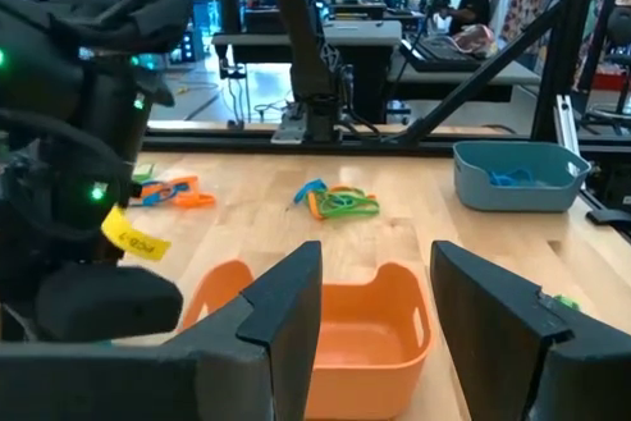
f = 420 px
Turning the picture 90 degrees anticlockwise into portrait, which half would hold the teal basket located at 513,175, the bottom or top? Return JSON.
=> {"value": "top"}
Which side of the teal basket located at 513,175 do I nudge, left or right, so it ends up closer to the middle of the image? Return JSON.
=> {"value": "right"}
